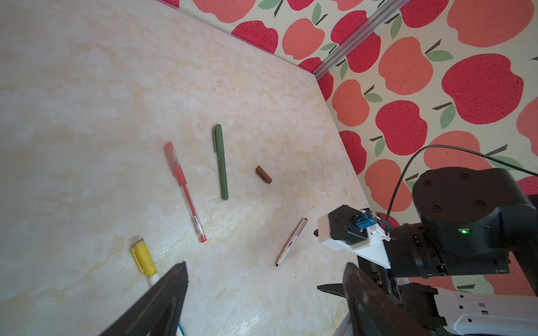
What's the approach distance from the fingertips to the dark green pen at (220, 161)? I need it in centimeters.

24.3cm.

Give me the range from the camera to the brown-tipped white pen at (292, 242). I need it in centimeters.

37.7cm.

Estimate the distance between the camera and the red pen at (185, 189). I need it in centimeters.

28.3cm.

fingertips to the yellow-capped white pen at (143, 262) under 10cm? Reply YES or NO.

NO.

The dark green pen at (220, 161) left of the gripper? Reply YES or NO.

YES.

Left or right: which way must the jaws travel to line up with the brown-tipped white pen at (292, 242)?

Right.

